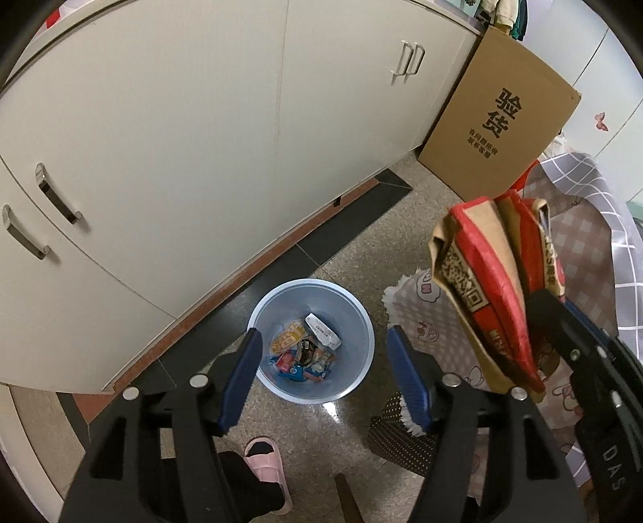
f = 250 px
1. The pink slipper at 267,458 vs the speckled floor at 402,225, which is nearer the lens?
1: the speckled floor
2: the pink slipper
2
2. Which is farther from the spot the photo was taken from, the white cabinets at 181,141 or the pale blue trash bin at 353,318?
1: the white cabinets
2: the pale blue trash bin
2
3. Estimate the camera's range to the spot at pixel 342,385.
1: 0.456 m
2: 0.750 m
1
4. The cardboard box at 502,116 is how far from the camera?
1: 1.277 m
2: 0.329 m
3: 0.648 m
3
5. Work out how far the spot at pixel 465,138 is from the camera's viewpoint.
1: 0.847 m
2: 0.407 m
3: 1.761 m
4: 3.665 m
1
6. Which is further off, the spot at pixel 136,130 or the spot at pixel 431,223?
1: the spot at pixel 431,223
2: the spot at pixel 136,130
1
